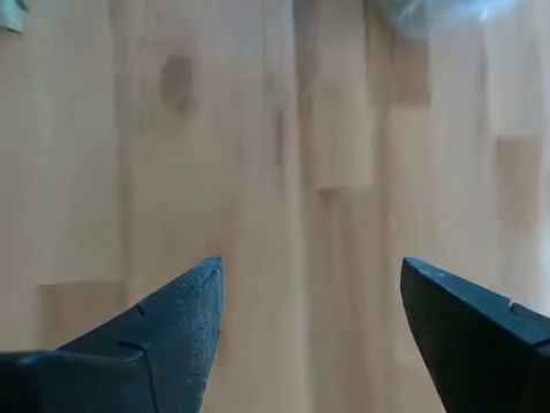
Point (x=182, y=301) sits 7.7 centimetres from the camera.
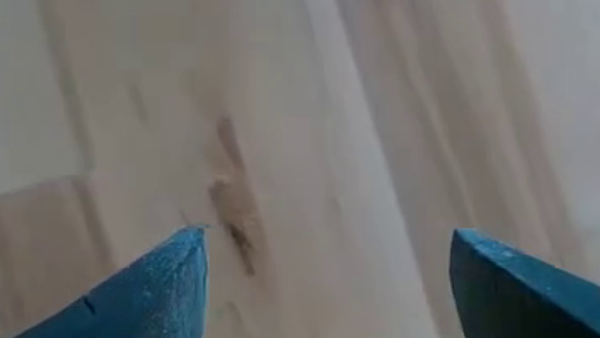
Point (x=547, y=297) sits 7.6 centimetres from the camera.
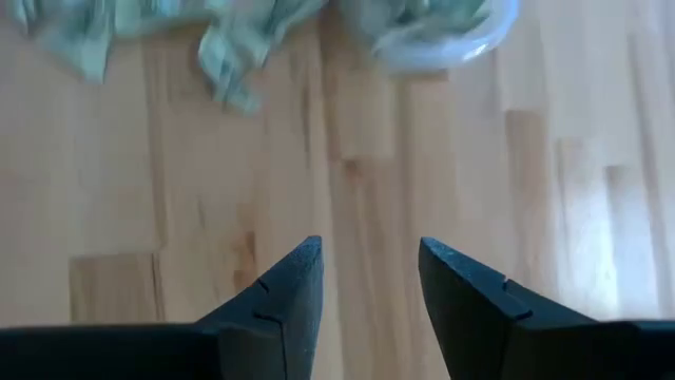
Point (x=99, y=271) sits 16.5 centimetres from the camera.
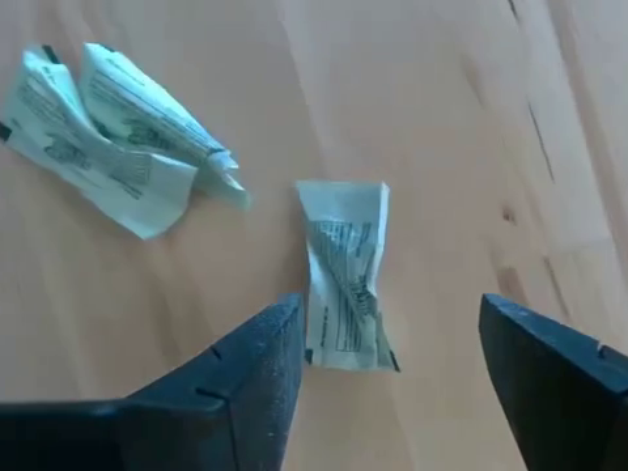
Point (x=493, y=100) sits 13.6 centimetres from the camera.
